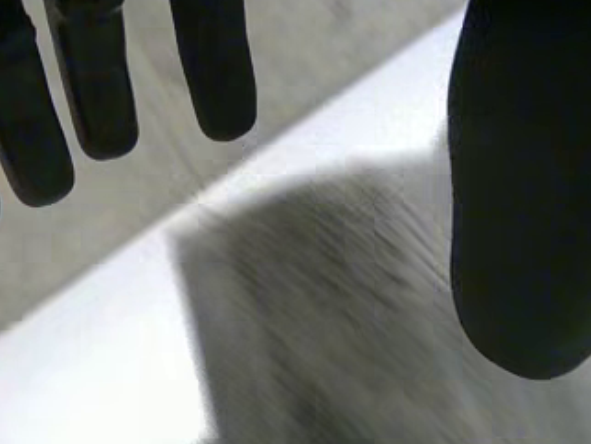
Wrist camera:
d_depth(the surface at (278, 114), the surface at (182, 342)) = 0.31 m.
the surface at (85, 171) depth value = 0.66 m.
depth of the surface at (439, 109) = 0.59 m.
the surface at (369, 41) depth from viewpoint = 0.80 m.
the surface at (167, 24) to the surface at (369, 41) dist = 0.23 m.
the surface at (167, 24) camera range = 0.68 m.
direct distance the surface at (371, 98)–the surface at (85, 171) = 0.28 m.
